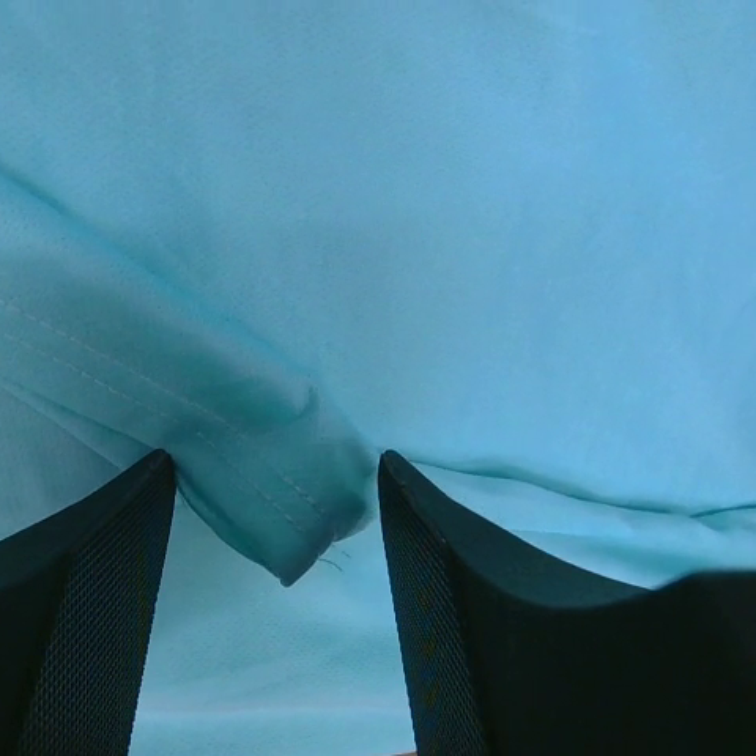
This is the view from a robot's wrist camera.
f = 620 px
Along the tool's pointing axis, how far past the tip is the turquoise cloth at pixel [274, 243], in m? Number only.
0.041

